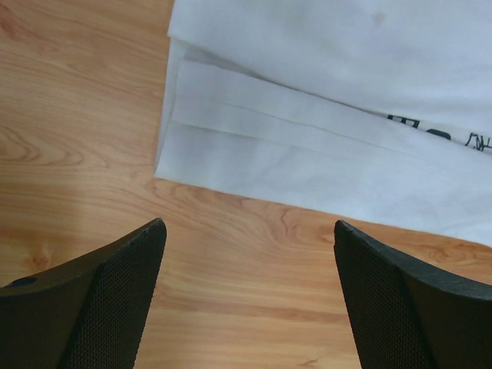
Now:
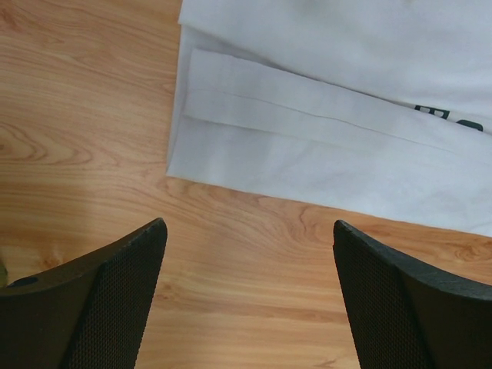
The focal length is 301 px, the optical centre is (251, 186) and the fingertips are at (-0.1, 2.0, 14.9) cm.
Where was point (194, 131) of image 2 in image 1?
[181, 135]
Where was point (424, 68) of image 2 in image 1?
[396, 82]
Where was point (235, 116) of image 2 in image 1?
[221, 122]
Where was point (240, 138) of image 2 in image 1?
[225, 143]
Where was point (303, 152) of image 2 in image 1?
[283, 157]
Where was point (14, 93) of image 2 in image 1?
[10, 97]
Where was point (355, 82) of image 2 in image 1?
[333, 93]
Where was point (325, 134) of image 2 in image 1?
[305, 140]
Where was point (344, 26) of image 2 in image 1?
[324, 43]
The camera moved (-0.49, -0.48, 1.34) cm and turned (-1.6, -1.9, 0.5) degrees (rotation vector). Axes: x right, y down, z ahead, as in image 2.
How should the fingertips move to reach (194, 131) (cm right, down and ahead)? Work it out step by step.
In image 1: (181, 135)
Lens distortion: small
With the camera's turn undone = (181, 135) rotated by (1.6, 1.9, -0.5) degrees = (191, 127)
Parallax in y = 127 - 131 = -4 px, too small to triangulate
Depth ≈ 19.7 cm
Right of the camera = (x - centre x) · depth / focal length = (194 - 251) · 19.7 / 301 = -3.7 cm
Down from the camera = (y - centre y) · depth / focal length = (131 - 186) · 19.7 / 301 = -3.6 cm
From the fingertips = (right, down, depth) - fingertips = (-3.7, -3.6, 19.7) - (-0.1, 2.0, 14.9) = (-3.6, -5.6, 4.8) cm
Would closing now pinch that exact spot? no
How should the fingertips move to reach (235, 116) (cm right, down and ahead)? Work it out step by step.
In image 1: (221, 122)
Lens distortion: small
With the camera's turn undone = (221, 122) rotated by (1.6, 1.9, -0.5) degrees = (230, 114)
Parallax in x = 230 - 235 = -5 px, too small to triangulate
Depth ≈ 19.9 cm
Right of the camera = (x - centre x) · depth / focal length = (235 - 251) · 19.9 / 301 = -1.1 cm
Down from the camera = (y - centre y) · depth / focal length = (116 - 186) · 19.9 / 301 = -4.6 cm
From the fingertips = (right, down, depth) - fingertips = (-1.1, -4.6, 19.9) - (-0.1, 2.0, 14.9) = (-1.0, -6.6, 5.0) cm
Would closing now pinch that exact spot? no
